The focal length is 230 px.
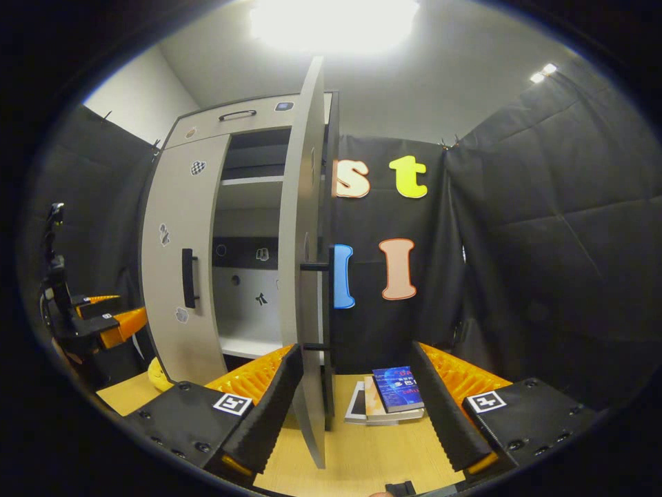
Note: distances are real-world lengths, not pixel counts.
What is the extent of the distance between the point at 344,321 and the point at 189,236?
2.299 feet

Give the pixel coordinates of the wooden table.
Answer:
(367, 455)

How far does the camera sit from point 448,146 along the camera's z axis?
875mm

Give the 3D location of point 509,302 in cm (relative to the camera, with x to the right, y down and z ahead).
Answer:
(59.2, 20.5, 53.9)

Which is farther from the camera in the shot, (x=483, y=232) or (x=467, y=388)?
(x=483, y=232)

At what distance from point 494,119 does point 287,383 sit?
3.493 ft

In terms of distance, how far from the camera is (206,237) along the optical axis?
0.33m

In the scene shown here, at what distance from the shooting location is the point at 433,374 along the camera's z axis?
9.0 centimetres

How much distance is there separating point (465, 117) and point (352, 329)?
1.35 meters

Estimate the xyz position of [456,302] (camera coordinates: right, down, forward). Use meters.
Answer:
(0.515, 0.256, 0.786)

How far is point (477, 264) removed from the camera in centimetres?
71.0

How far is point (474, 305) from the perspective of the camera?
2.350 ft

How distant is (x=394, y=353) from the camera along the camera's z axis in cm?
83.6

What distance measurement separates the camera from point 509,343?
50.0cm

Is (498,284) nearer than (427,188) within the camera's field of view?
Yes

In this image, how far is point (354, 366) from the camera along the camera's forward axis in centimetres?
83.5

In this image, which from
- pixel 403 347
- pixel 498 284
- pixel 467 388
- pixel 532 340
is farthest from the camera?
pixel 403 347

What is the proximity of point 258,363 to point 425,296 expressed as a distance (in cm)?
86.7
